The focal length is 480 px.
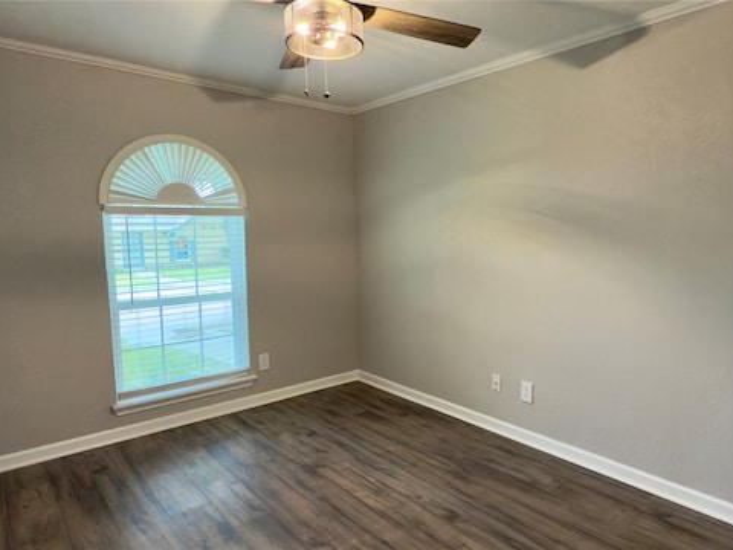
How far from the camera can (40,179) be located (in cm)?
298

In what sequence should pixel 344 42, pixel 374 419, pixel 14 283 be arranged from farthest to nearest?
pixel 374 419 → pixel 14 283 → pixel 344 42

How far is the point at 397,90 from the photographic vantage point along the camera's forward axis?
3.60 m

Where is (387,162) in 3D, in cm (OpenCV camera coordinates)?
(18, -92, 394)

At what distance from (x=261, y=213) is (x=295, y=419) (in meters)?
1.56

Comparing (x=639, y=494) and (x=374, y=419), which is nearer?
(x=639, y=494)

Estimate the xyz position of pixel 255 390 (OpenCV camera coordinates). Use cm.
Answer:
(-85, 90, 387)

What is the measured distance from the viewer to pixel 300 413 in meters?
3.67

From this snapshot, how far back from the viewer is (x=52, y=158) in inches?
118

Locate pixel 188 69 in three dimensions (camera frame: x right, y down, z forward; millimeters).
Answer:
(-1135, -1327, 3245)

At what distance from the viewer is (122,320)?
10.8 feet

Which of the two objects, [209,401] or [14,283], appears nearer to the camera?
[14,283]

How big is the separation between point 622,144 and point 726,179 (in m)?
0.53

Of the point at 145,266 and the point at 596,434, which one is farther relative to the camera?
the point at 145,266

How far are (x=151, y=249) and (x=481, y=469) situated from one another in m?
2.53

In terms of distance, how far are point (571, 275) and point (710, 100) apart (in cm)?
108

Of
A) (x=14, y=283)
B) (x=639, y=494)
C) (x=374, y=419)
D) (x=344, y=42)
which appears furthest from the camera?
(x=374, y=419)

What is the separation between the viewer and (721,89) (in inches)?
79.1

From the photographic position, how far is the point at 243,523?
234cm

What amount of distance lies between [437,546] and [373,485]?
59 cm

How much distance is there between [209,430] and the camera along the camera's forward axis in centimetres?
345

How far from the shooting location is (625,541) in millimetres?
2021

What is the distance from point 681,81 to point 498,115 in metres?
1.08
